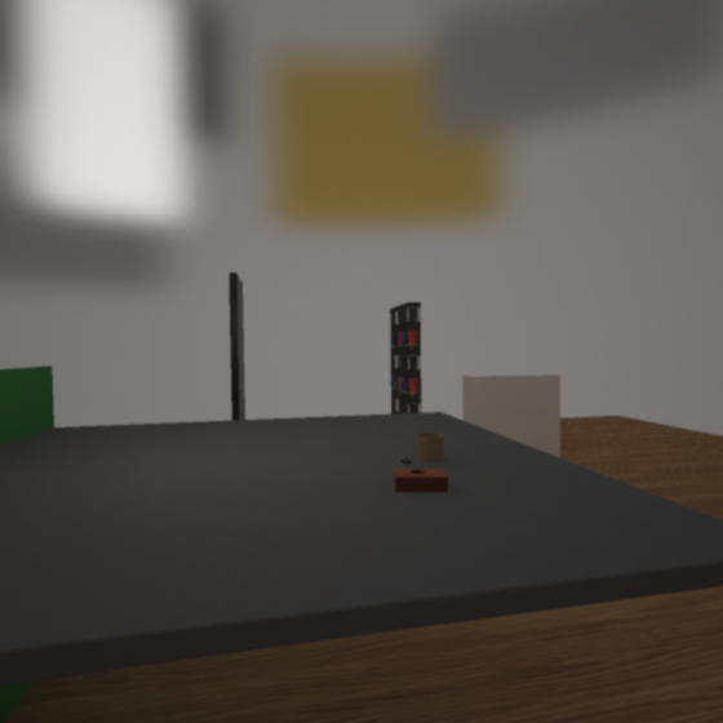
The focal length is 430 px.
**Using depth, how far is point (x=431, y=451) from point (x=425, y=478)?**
7.7 in.

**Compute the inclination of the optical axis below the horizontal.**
2 deg.

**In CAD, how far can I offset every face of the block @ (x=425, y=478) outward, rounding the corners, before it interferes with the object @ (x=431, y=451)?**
5.5 in.

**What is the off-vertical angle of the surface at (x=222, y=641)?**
0 deg.

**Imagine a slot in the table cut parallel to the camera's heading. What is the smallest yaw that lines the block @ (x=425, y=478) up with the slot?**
87 deg.

